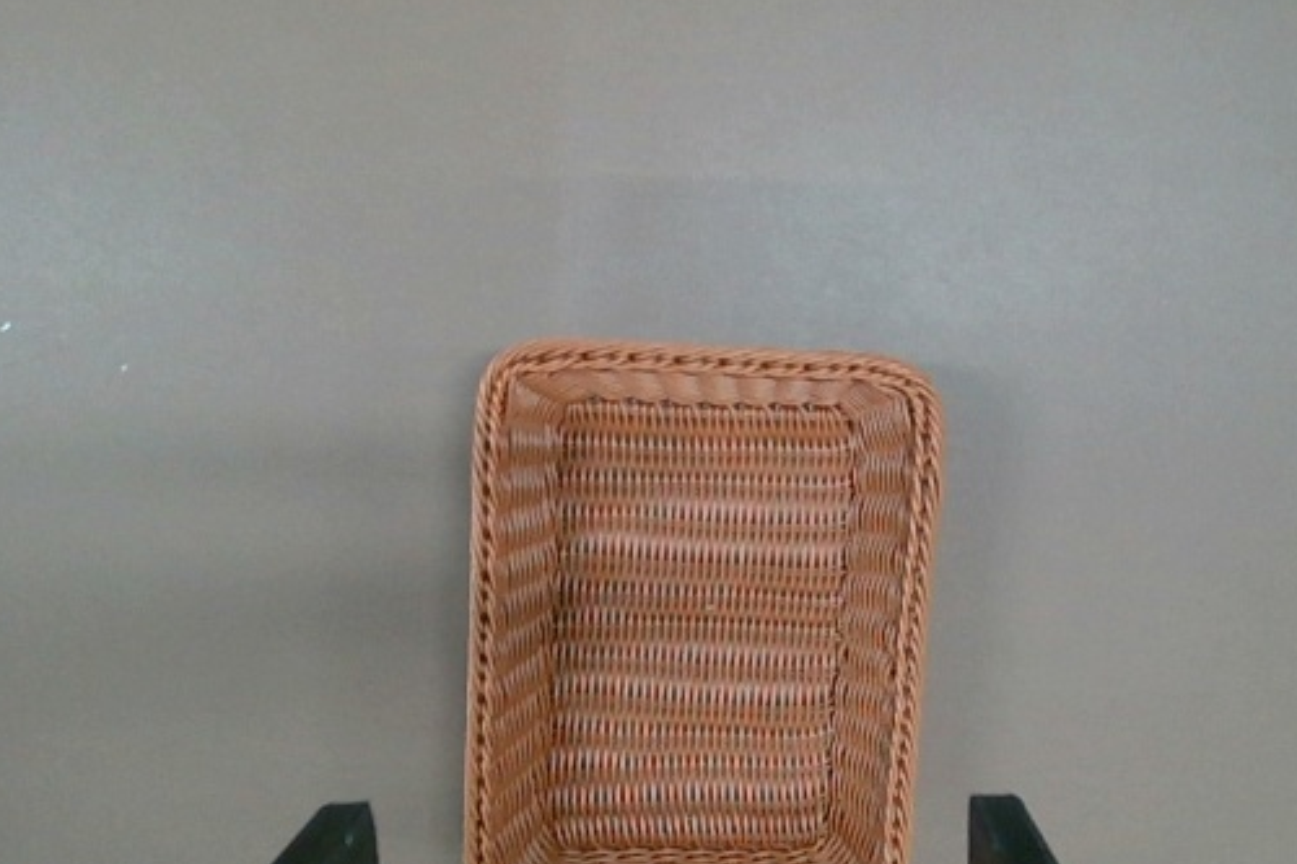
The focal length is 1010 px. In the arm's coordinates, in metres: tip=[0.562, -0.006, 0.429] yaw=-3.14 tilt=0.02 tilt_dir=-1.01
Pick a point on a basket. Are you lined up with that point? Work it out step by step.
Basket: at (709, 522)
Where the gripper would land: (720, 478)
Error right in the image ≈ -0.007 m
Error up in the image ≈ -0.026 m
Image right, in the arm's axes = (cos(yaw), sin(yaw)) = (cos(-3.14), sin(-3.14)) = (-1.000, -0.002)
Image up, in the arm's axes = (-sin(yaw), cos(yaw)) = (0.002, -1.000)
Move = error right × image right + error up × image up = -0.007 × (-1.000, -0.002) + (-0.026) × (0.002, -1.000) = (0.007, 0.026) m
Target = tip + move = (0.562, -0.006) + (0.007, 0.026) = (0.569, 0.020) m
Distance to move = √(0.007² + 0.026²) = 0.027 m
Lined up (within 0.02 m)? 0.027 ≥ 0.02, so no
